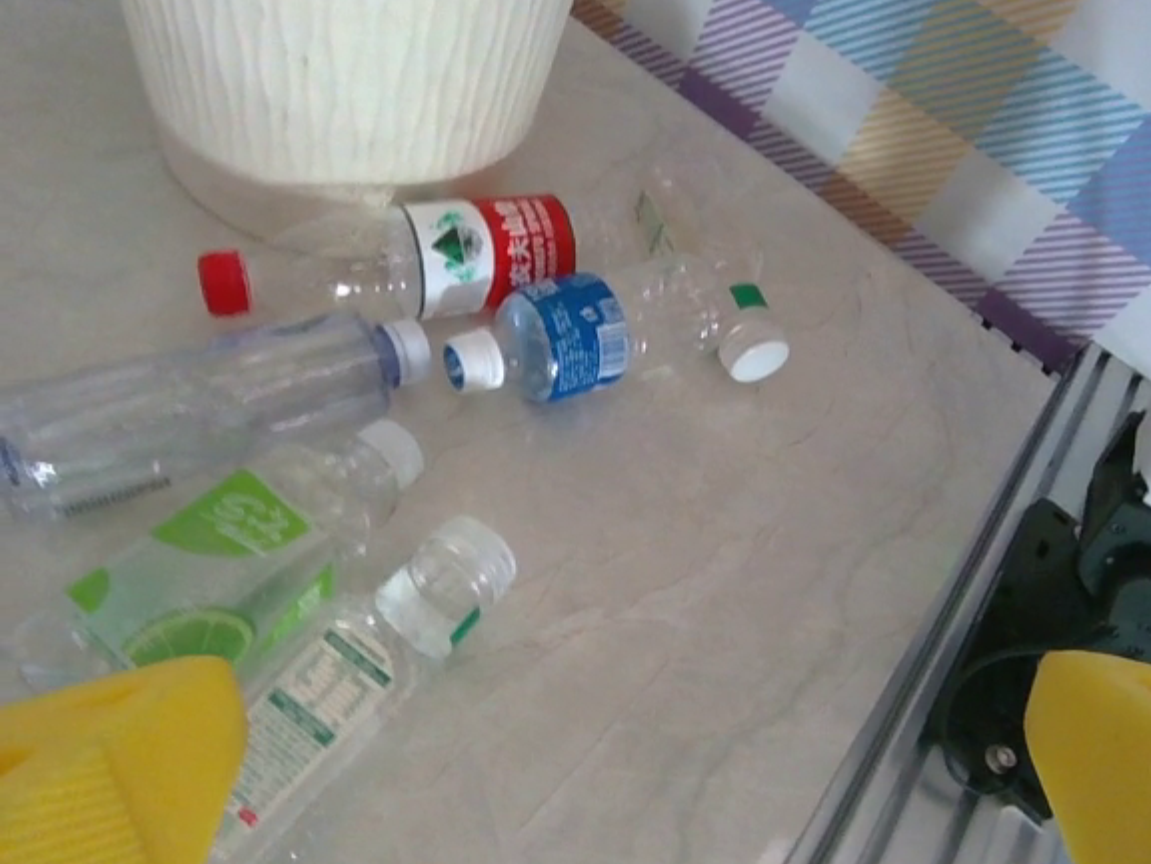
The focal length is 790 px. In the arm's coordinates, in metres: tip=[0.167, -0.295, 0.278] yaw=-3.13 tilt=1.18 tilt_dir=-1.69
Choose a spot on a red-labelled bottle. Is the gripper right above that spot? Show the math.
Red-labelled bottle: at (480, 249)
Where the gripper would land: below the image
Error right in the image ~ -0.022 m
Error up in the image ~ 0.301 m
Image right, in the arm's axes = (cos(yaw), sin(yaw)) = (cos(-3.13), sin(-3.13)) = (-1.000, -0.012)
Image up, in the arm's axes = (-sin(yaw), cos(yaw)) = (0.012, -1.000)
Move = error right * image right + error up * image up = -0.022 * (-1.000, -0.012) + 0.301 * (0.012, -1.000) = (0.026, -0.301) m
Target = tip + move = (0.167, -0.295) + (0.026, -0.301) = (0.193, -0.596) m
Length of the move = sqrt(0.026**2 + (-0.301)**2) = 0.302 m
Lined up (within 0.02 m)? 0.302 >= 0.02, so no
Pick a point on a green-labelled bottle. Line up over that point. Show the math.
Green-labelled bottle: at (200, 581)
Where the gripper would land: below the image
Error right in the image ~ -0.098 m
Error up in the image ~ 0.099 m
Image right, in the arm's axes = (cos(yaw), sin(yaw)) = (cos(-3.13), sin(-3.13)) = (-1.000, -0.012)
Image up, in the arm's axes = (-sin(yaw), cos(yaw)) = (0.012, -1.000)
Move = error right * image right + error up * image up = -0.098 * (-1.000, -0.012) + 0.099 * (0.012, -1.000) = (0.099, -0.098) m
Target = tip + move = (0.167, -0.295) + (0.099, -0.098) = (0.266, -0.393) m
Length of the move = sqrt(0.099**2 + (-0.098)**2) = 0.139 m
Lined up before moving (within 0.02 m)? 0.139 >= 0.02, so no
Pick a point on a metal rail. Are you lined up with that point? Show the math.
Metal rail: at (896, 733)
Where the gripper would land: below the image
Error right in the image ~ 0.220 m
Error up in the image ~ 0.091 m
Image right, in the arm's axes = (cos(yaw), sin(yaw)) = (cos(-3.13), sin(-3.13)) = (-1.000, -0.012)
Image up, in the arm's axes = (-sin(yaw), cos(yaw)) = (0.012, -1.000)
Move = error right * image right + error up * image up = 0.220 * (-1.000, -0.012) + 0.091 * (0.012, -1.000) = (-0.219, -0.094) m
Target = tip + move = (0.167, -0.295) + (-0.219, -0.094) = (-0.052, -0.389) m
Length of the move = sqrt((-0.219)**2 + (-0.094)**2) = 0.238 m
Lined up (within 0.02 m)? 0.238 >= 0.02, so no
